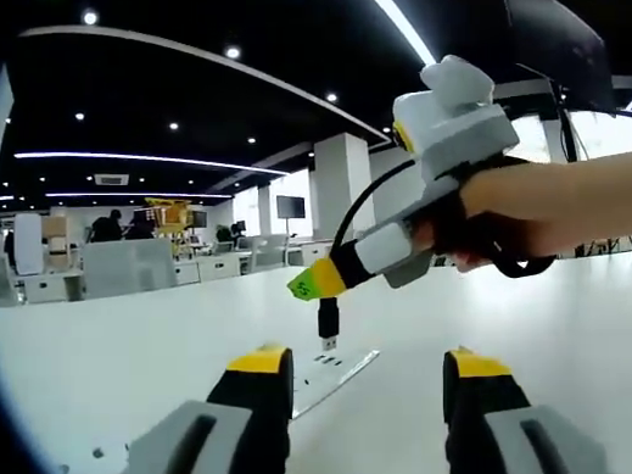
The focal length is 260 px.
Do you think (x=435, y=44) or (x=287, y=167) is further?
(x=287, y=167)

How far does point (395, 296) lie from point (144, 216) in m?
4.686

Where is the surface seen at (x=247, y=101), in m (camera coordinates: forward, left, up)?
(3.267, 1.065, 1.915)

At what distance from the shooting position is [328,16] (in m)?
1.789

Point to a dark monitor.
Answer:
(551, 32)

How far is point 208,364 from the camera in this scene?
20.9 cm

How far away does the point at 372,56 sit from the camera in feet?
7.965

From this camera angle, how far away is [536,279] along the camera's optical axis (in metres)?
0.309

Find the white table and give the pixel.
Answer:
(586, 341)

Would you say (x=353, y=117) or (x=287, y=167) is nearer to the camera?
(x=353, y=117)

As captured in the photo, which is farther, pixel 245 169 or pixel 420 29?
pixel 245 169

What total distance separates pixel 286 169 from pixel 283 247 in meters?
3.665

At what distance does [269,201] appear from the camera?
6.126 m

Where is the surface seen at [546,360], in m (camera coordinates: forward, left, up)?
(0.115, -0.163, -0.097)

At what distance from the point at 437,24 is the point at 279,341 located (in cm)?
297.1

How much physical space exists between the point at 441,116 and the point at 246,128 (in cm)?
456.7

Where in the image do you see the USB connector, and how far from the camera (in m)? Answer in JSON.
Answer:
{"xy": [328, 324], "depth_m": 0.192}

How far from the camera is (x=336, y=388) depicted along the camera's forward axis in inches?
6.40

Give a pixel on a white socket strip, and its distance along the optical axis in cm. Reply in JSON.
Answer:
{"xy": [341, 369], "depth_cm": 18.9}

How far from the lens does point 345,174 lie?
4.154 meters

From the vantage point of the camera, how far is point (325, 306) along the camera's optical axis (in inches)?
7.58
